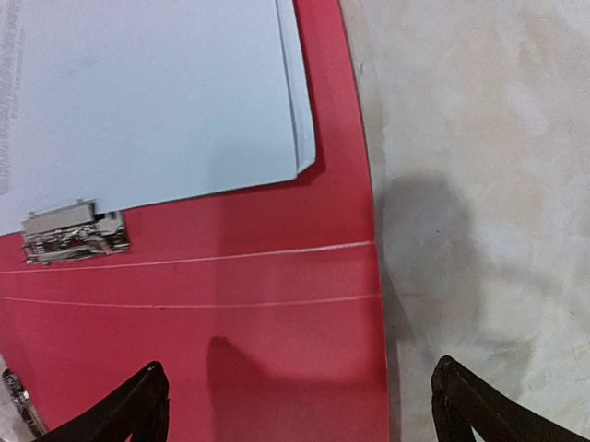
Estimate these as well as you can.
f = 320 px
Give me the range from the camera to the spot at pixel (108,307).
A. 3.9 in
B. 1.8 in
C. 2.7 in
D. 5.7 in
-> D. 5.7 in
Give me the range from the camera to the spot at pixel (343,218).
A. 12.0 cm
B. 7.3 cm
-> A. 12.0 cm
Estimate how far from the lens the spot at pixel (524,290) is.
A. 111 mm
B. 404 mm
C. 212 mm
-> A. 111 mm
